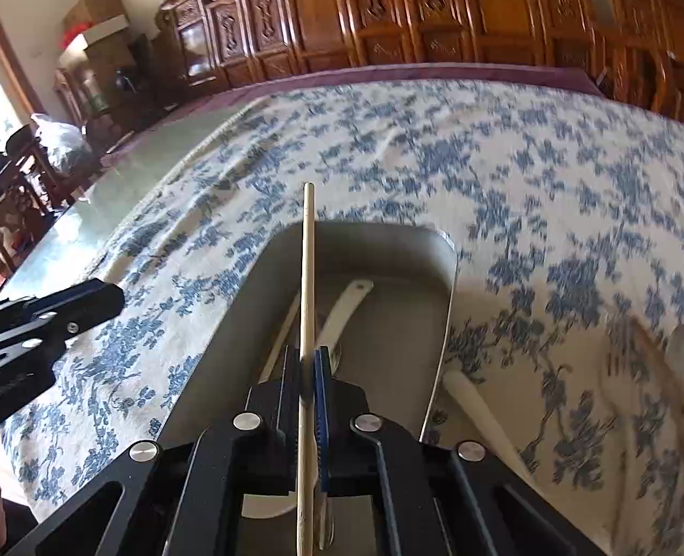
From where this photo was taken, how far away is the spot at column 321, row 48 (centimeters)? 109.7 centimeters.
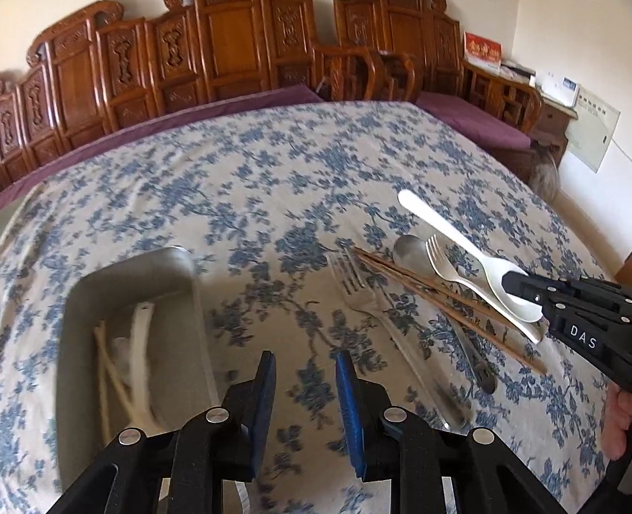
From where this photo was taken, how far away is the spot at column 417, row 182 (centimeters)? 38.5 centimeters.
